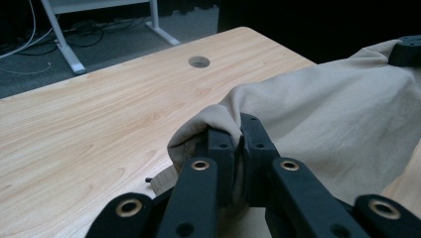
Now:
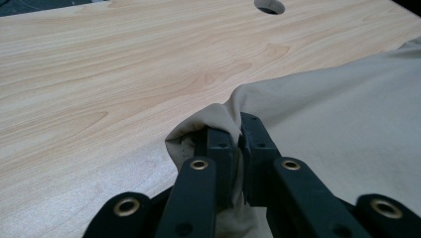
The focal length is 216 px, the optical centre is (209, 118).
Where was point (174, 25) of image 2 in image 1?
[133, 84]
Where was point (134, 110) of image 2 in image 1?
[109, 141]
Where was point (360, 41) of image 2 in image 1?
[260, 78]
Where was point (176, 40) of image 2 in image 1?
[134, 94]
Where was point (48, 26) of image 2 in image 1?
[48, 96]
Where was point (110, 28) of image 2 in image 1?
[90, 92]
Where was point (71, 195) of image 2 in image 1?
[75, 192]
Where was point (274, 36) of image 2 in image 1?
[201, 82]
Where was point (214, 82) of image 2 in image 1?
[160, 118]
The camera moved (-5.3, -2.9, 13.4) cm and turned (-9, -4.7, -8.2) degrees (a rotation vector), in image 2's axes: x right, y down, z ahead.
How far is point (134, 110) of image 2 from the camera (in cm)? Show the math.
Same point in image 1: (109, 141)
Lens distortion: small
Without the rotation = (109, 141) rotated by (9, 4.7, 8.2) degrees = (130, 94)
Parallax in y = 94 - 110 = -16 px
Pixels from centre = 94 - 118 = -24 px
Depth = (focal length * move down - pixels from centre * move ahead) / parallax = (216 * (-2.9) - (-24) * 13.4) / (-16) = (-626.4 - (-321.6)) / (-16) = -304.8 / (-16) = 19.1 cm
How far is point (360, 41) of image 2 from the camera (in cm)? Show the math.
Same point in image 1: (260, 78)
Lens distortion: small
Without the rotation = (260, 78) rotated by (9, 4.7, 8.2) degrees = (290, 50)
Parallax in x = 290 - 360 = -70 px
Pixels from centre = 290 - 209 = 81 px
Depth = (focal length * move right - pixels from centre * move ahead) / parallax = (216 * (-5.3) - 81 * 13.4) / (-70) = (-1144.8 - 1085.4) / (-70) = -2230.2 / (-70) = 31.9 cm
